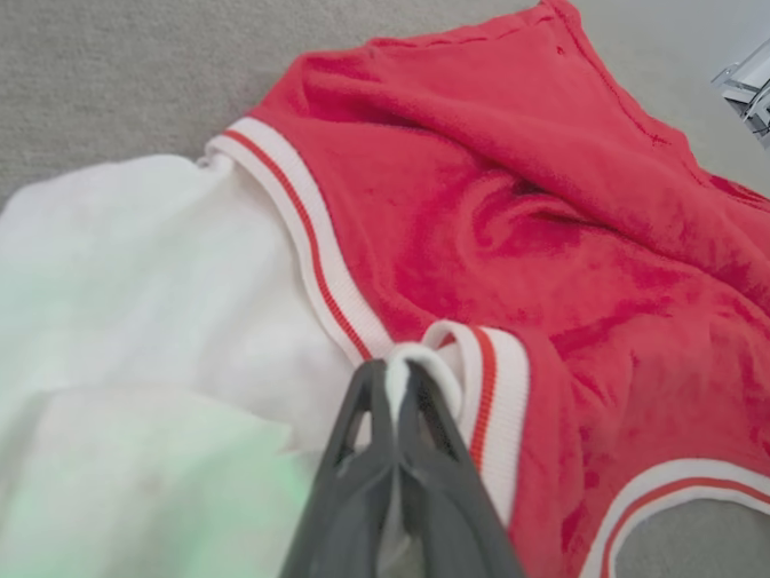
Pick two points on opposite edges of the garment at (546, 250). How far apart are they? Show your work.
Actual size ≈ 23.5 cm
Endpoints: (374, 41), (761, 511)
Apparent size = √((761 − 374)² + (511 − 41)²) = 609 px
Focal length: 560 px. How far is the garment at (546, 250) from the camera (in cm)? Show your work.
Depth = focal length × actual size / apparent size = 560 × 23.5 / 609 = 21.6 cm
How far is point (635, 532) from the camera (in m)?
0.180
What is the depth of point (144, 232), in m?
0.121
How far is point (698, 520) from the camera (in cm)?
20.0
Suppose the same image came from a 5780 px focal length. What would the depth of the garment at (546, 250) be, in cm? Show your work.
Depth = focal length × actual size / apparent size = 5780 × 23.5 / 609 = 223.0 cm
